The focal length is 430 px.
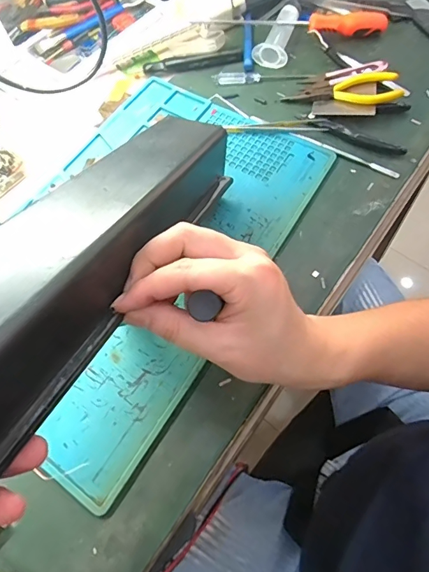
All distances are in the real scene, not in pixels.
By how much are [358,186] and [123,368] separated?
0.28 metres

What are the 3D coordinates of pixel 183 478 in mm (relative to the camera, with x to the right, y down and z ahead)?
(-22, 137, 333)

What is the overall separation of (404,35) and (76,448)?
0.59 metres

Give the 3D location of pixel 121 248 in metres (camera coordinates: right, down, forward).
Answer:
(-0.058, -0.025, 0.270)

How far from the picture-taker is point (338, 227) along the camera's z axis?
40.3 centimetres

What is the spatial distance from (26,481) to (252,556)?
1.017ft

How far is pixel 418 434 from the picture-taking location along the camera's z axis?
457mm

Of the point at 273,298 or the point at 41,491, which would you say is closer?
the point at 273,298

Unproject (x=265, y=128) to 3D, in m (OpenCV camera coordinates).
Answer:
(0.057, -0.175, 0.454)

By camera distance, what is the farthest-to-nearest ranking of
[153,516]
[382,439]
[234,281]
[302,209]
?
[382,439]
[302,209]
[153,516]
[234,281]

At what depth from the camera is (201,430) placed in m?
0.34

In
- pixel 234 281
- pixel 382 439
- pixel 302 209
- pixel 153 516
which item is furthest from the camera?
pixel 382 439

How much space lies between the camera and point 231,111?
0.47m

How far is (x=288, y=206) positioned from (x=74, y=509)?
0.993 ft

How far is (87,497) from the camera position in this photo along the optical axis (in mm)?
331

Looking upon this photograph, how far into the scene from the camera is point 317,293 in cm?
37.5

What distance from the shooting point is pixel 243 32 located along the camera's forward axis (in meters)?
0.51

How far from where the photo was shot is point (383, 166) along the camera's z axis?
0.42m

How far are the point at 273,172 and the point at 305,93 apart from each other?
12.0 centimetres

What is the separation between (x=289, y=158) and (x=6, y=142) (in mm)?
320

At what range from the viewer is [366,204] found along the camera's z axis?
0.41m

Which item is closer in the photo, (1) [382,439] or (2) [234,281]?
(2) [234,281]

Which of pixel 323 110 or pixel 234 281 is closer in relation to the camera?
pixel 234 281
